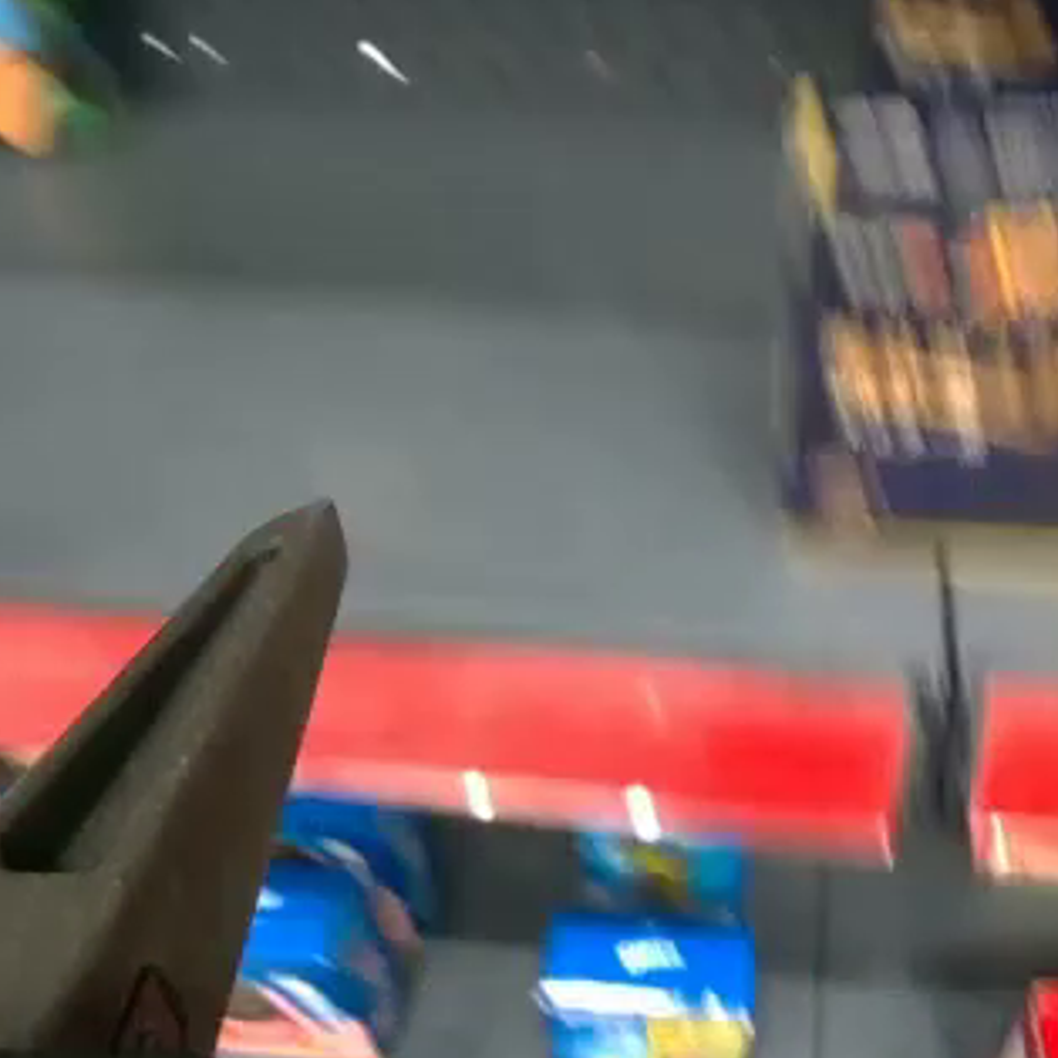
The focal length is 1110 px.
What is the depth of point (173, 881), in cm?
8.2
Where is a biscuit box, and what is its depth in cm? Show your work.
Position in the image: (645, 992)
Edges: (536, 999), (754, 1019)
Size in the image = sqrt((754 - 536)^2 + (1019 - 999)^2) = 219 px
Actual size ≈ 9.8 cm
Distance = focal length * actual size / size in the image = 1110 * 9.8 / 219 = 49.7 cm
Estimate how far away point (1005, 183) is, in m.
0.224
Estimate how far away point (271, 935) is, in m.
0.496
